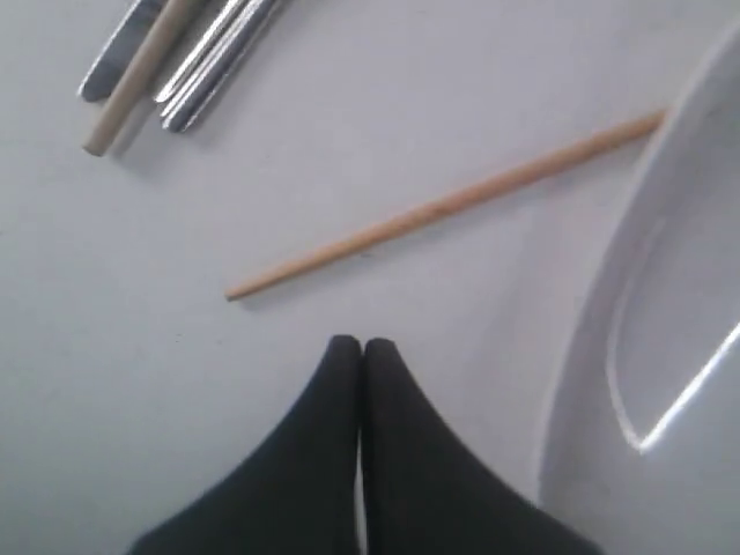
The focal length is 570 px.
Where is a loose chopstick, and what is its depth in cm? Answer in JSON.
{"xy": [445, 208], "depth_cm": 23.2}
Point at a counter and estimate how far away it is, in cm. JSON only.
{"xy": [140, 394], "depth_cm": 23.2}
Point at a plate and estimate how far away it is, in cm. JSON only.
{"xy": [682, 348], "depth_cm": 24.6}
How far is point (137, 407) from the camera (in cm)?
23.2
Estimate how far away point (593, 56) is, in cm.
23.1
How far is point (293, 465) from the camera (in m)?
0.079
